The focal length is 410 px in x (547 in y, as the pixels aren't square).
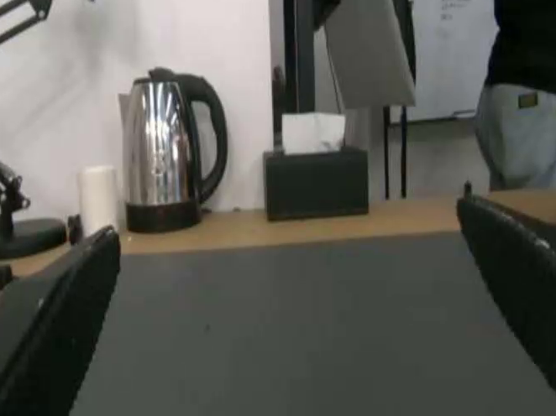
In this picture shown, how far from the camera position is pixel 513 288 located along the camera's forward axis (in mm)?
100

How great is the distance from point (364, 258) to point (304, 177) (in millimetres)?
240

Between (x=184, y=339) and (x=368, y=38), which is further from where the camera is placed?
(x=368, y=38)

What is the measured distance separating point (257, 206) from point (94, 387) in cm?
60.4

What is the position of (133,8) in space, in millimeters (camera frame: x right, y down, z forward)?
(-304, -316, 833)

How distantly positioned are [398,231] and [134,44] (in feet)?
1.972

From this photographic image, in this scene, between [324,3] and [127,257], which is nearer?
[127,257]

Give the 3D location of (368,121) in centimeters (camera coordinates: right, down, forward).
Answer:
(62.9, -45.6, 290.0)

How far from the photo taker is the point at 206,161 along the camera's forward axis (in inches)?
34.63

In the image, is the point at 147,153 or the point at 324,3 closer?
the point at 147,153

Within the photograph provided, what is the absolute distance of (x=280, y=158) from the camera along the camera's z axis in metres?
0.772

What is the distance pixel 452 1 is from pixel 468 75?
0.369 metres

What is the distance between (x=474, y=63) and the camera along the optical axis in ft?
8.812

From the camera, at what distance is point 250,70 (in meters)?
0.863

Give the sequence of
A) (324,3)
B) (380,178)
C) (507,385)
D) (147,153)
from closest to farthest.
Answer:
(507,385)
(147,153)
(324,3)
(380,178)

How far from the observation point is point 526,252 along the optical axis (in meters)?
0.095

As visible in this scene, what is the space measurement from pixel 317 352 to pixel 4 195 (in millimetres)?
597

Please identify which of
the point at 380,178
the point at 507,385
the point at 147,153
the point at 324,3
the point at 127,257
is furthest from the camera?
the point at 380,178

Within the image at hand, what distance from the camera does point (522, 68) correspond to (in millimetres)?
1252

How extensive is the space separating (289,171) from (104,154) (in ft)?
1.367

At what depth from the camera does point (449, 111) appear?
2.755 m

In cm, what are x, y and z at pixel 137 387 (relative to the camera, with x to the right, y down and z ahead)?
(-11.2, 10.8, 32.1)

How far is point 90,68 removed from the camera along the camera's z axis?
2.777ft
